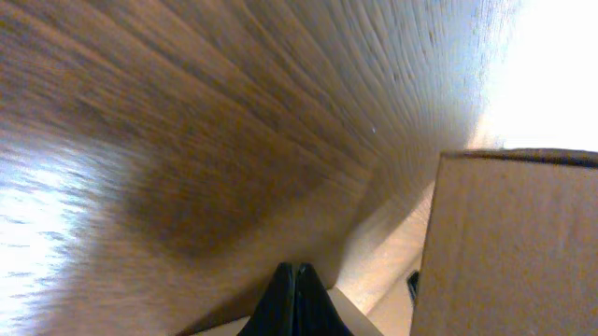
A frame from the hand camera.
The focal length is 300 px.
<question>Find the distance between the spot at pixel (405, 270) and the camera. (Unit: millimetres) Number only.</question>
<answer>690</answer>
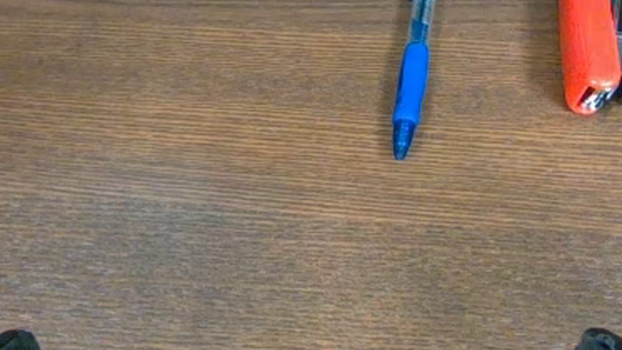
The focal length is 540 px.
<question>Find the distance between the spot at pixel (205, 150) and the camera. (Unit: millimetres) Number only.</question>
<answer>236</answer>
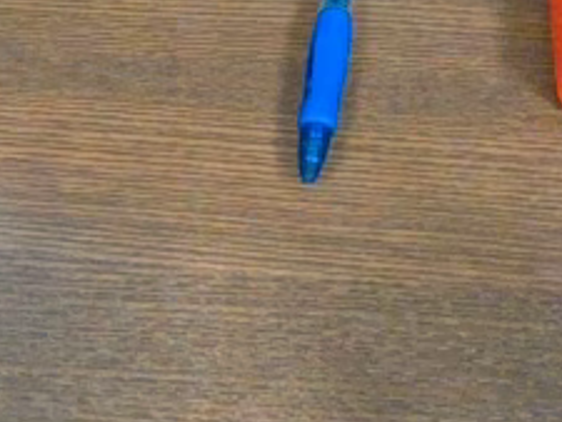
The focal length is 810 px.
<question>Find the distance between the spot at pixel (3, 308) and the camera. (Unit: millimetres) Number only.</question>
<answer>209</answer>
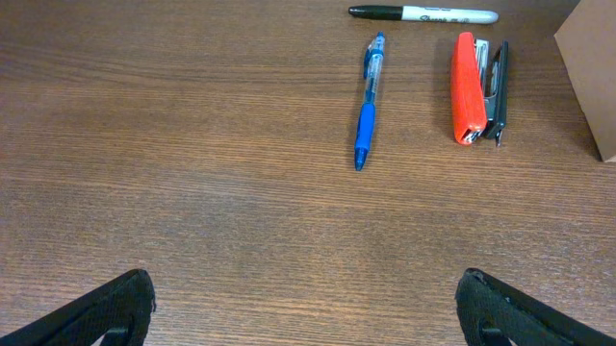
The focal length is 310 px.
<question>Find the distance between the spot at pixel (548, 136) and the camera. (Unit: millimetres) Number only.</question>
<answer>232</answer>
